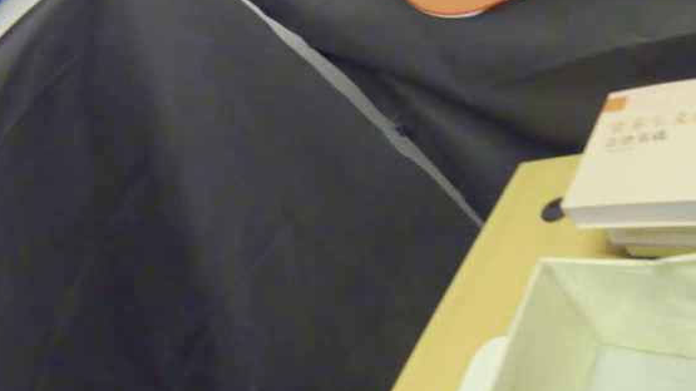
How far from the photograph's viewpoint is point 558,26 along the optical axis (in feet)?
1.897

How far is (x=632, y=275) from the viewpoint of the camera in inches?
9.05

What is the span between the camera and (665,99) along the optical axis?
0.429 m

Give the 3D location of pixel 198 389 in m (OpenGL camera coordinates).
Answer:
(-0.408, -0.493, -0.871)

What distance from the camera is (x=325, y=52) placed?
987 millimetres

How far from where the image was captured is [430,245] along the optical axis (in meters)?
0.985

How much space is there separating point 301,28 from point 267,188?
465 millimetres

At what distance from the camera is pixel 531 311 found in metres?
0.261

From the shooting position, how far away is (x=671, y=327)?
24.2cm

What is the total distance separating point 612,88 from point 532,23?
0.190 metres

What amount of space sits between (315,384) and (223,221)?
1.631ft

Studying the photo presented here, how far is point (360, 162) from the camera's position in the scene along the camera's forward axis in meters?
0.972

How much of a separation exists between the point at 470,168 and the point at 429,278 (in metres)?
0.328

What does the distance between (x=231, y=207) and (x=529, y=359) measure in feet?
2.609

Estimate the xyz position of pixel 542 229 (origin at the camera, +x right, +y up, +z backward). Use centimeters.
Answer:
(30.5, -5.6, -59.7)

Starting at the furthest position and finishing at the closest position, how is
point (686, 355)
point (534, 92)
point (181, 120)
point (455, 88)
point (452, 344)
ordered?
point (181, 120), point (455, 88), point (534, 92), point (452, 344), point (686, 355)

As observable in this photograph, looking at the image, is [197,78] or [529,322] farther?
[197,78]

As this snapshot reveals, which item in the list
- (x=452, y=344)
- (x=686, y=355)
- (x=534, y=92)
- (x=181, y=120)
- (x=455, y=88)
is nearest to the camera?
(x=686, y=355)

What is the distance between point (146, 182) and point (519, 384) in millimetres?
916

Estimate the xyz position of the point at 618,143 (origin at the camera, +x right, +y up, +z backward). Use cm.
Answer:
(31.7, 9.1, -42.4)

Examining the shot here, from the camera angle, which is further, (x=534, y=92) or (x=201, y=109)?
(x=201, y=109)

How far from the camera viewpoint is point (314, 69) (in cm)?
97.7

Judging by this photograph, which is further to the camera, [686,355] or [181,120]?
[181,120]
